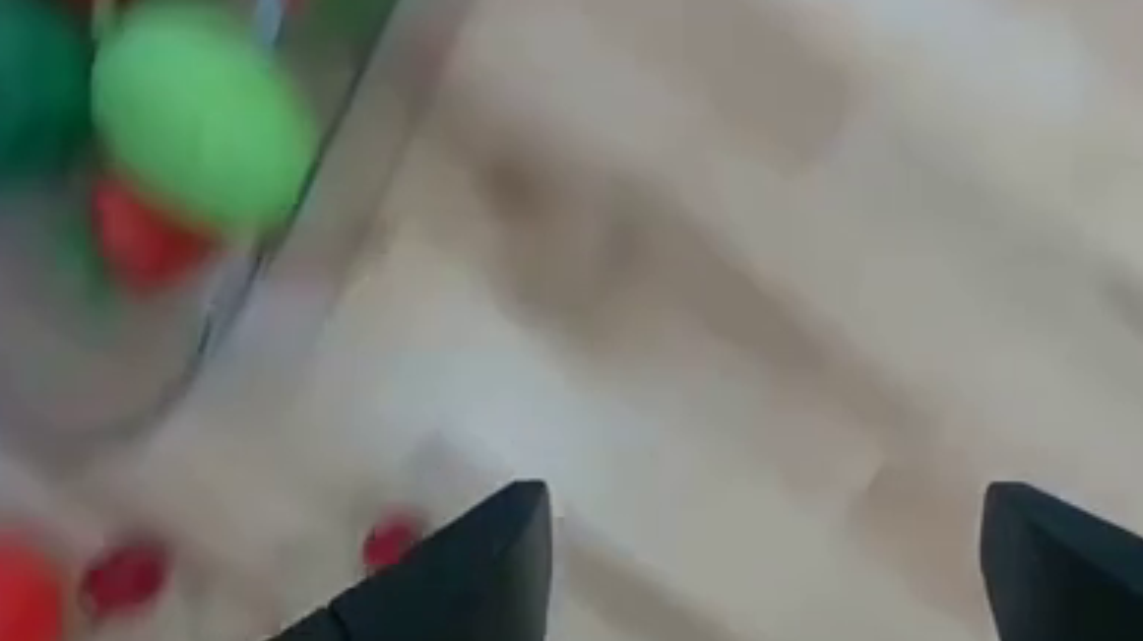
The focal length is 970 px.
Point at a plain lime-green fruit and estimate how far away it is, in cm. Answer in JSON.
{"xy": [205, 113], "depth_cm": 25.8}
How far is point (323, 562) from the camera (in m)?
0.313
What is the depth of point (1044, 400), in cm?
32.4
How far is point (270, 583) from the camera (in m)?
0.313
